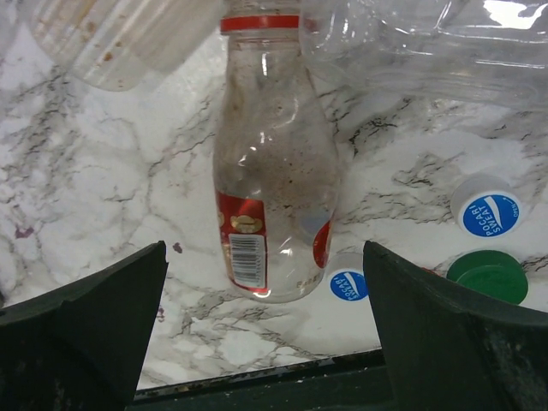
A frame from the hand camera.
> Estimate the position of the bottle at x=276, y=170 with respect to the gripper's fingertips: three numbers x, y, z in cm, camera axes x right, y down, z forward.
(0.6, -3.5, -0.4)
